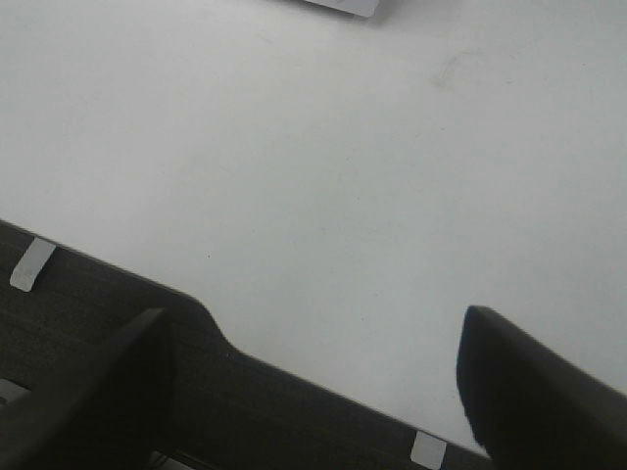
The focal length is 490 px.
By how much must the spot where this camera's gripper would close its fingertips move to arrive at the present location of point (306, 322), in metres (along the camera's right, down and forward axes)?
(-0.006, 0.052, 0.260)

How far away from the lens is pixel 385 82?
47.6 cm

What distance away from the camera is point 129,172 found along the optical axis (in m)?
0.443

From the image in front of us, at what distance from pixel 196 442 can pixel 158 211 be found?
2.942 ft

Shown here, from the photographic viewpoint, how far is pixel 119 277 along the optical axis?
40.7 centimetres

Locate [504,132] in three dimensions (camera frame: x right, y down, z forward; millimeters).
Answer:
(173, -76, 447)

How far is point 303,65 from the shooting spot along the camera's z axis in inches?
19.23

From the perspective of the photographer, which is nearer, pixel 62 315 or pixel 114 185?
pixel 114 185

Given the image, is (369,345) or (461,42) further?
(461,42)

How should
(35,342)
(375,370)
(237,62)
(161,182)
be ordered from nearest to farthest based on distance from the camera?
(375,370) → (161,182) → (237,62) → (35,342)

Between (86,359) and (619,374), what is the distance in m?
0.385

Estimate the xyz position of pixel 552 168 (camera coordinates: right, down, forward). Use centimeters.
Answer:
(20.8, -4.1, 43.0)

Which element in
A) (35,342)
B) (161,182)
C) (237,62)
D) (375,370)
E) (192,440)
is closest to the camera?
(375,370)

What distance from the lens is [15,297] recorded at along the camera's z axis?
1334 millimetres

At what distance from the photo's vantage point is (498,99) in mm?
463

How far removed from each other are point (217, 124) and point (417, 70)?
20.1 cm

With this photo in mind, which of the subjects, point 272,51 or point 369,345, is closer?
point 369,345

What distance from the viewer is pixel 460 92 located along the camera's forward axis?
468 mm

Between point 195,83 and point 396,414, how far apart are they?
0.349m

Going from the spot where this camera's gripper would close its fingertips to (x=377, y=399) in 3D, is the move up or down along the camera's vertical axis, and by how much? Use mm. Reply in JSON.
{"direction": "down", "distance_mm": 102}

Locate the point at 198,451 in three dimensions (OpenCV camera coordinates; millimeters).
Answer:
(-264, 541, 1130)

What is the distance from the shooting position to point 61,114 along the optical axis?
0.473m

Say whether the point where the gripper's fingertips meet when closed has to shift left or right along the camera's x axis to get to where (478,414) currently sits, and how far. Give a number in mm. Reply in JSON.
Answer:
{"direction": "right", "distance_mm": 36}

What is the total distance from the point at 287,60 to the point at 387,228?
0.205 m

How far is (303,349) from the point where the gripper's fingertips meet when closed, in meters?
0.262

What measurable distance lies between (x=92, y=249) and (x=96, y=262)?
1.2cm

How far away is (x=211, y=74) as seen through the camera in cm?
48.7
